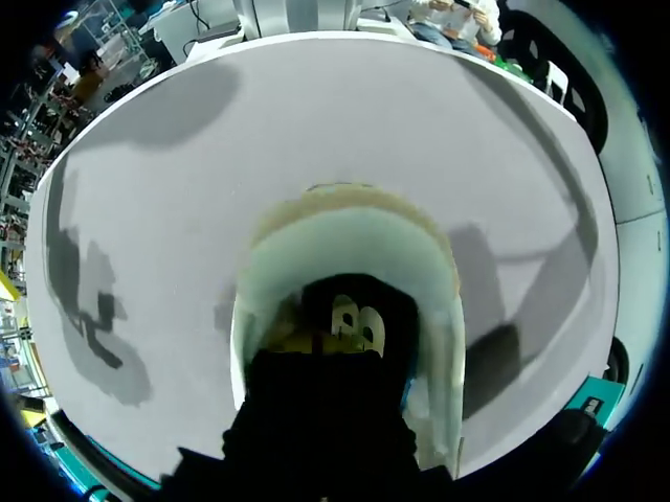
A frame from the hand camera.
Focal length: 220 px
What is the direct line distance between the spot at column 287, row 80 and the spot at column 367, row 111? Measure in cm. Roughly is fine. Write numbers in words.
Nine centimetres
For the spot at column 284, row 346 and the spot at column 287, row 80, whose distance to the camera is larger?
The spot at column 287, row 80
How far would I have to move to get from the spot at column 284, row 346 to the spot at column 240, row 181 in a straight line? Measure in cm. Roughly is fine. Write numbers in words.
Twelve centimetres
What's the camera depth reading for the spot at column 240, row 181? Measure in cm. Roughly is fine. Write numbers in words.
Sixteen centimetres
